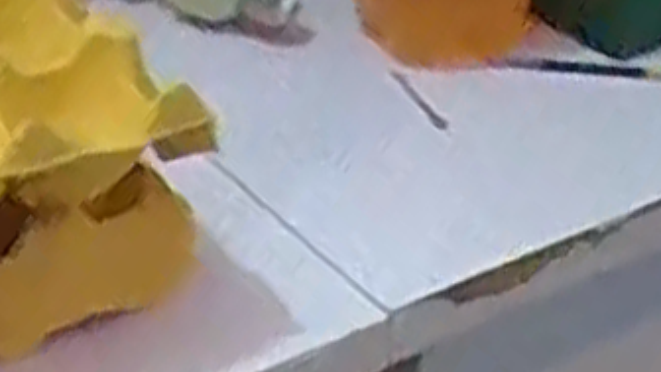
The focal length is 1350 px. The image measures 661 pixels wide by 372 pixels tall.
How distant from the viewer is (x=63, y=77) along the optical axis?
1.392 feet

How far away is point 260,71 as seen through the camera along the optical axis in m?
0.711

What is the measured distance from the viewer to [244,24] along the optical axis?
0.686 metres

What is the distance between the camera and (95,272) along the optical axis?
46.6cm

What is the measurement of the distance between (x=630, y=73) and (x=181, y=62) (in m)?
0.231

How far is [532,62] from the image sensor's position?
0.666 meters

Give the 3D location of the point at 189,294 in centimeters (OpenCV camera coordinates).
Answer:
(-5.0, 3.8, 47.5)

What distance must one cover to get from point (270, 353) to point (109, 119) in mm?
106

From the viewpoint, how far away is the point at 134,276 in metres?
0.468

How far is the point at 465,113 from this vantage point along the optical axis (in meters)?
0.695

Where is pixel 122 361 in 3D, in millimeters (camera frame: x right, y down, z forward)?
(-72, 61, 467)

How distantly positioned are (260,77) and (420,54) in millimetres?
92

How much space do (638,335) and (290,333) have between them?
25.9 cm

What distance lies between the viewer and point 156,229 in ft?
1.544

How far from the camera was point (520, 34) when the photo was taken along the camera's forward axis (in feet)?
2.241

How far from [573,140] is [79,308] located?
31.7cm

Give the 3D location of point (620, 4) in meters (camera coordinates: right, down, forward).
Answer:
(0.205, -0.128, 0.984)
